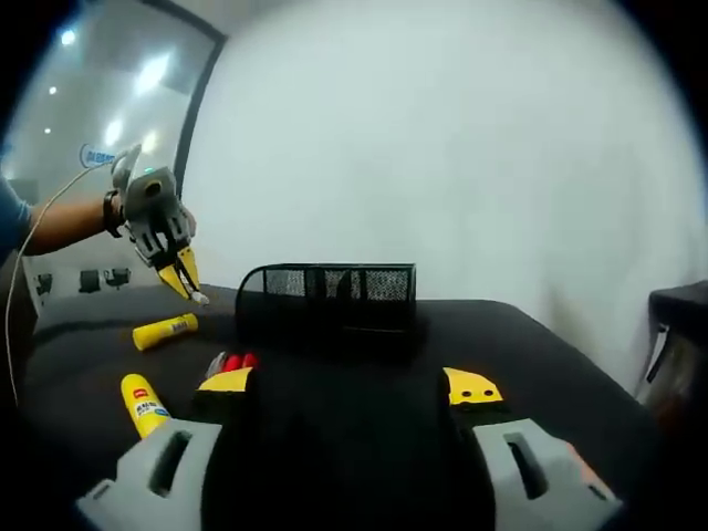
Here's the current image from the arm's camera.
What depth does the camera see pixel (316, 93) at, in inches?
23.7 in from the camera.

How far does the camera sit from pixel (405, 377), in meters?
I'd say 0.194 m.

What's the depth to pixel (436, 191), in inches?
I'd say 20.5 in.

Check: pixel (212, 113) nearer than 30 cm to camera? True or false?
false

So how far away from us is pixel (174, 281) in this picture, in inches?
It's about 8.4 in away.

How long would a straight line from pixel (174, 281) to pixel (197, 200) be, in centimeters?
78.1 cm or so.

